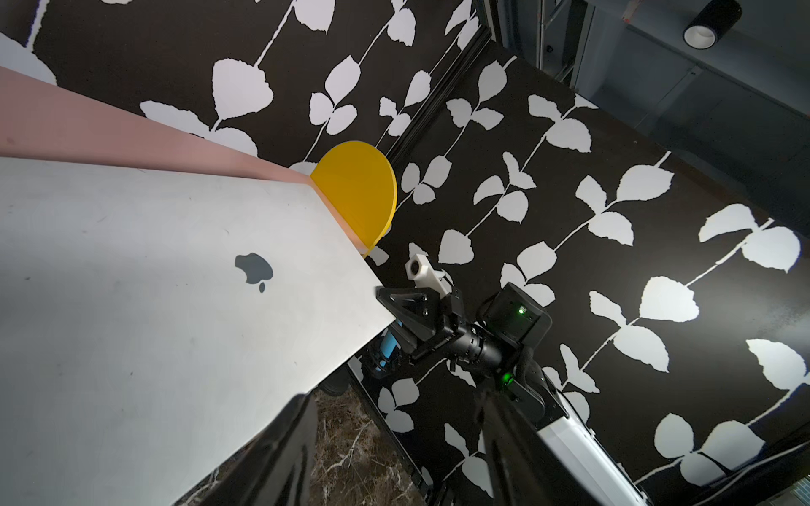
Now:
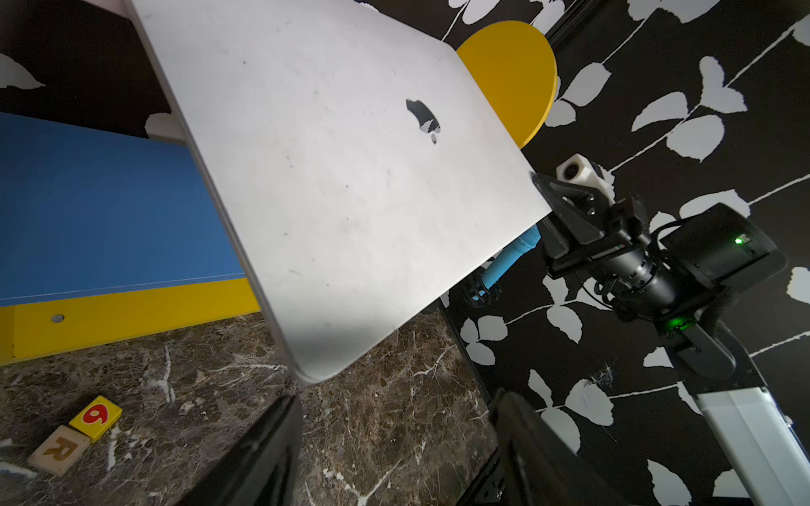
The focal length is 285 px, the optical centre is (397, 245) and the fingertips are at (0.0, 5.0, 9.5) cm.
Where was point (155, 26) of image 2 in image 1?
out of view
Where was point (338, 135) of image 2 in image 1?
[136, 320]
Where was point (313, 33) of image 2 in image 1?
[132, 219]
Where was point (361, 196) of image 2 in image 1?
[148, 378]
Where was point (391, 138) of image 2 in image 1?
[206, 303]
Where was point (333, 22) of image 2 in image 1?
[158, 198]
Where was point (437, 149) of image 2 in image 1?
[264, 296]
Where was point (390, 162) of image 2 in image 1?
[197, 329]
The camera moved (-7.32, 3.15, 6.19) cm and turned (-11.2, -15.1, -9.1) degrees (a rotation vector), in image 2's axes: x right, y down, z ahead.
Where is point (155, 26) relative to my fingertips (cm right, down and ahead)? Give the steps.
In image 1: out of view, so can't triangulate
Estimated depth ≈ 10.4 cm
Right of the camera ≈ -8.9 cm
Down from the camera ≈ -7.5 cm
Offset = (right, down, depth) − fingertips = (-8.9, -7.5, 10.4) − (0.0, 5.0, 9.5) = (-8.9, -12.5, 0.9) cm
Between the fingers? no
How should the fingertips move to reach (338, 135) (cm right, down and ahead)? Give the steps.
In image 1: (136, 320)
Lens distortion: small, but non-square pixels can throw off triangulation
Estimated depth ≈ 13.6 cm
Right of the camera ≈ -2.8 cm
Down from the camera ≈ -4.9 cm
Offset = (right, down, depth) − fingertips = (-2.8, -4.9, 13.6) − (0.0, 5.0, 9.5) = (-2.8, -9.9, 4.1) cm
Between the fingers? no
